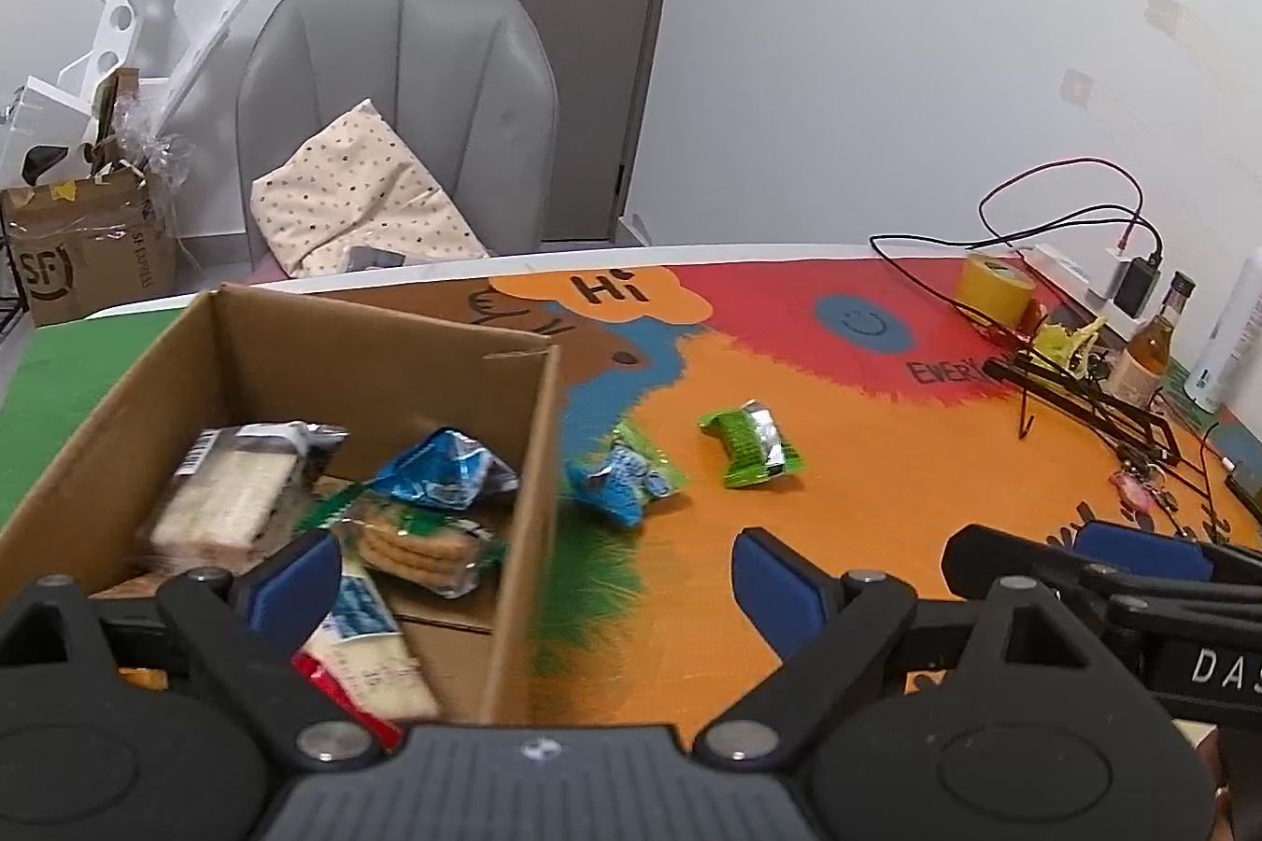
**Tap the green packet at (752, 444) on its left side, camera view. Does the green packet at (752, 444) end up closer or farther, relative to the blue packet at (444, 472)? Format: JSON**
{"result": "farther"}

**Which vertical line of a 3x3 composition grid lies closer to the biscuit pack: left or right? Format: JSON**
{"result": "left"}

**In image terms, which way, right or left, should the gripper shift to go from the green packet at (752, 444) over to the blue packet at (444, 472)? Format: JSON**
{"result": "left"}

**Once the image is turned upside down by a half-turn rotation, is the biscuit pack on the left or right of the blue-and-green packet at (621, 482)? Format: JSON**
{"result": "right"}

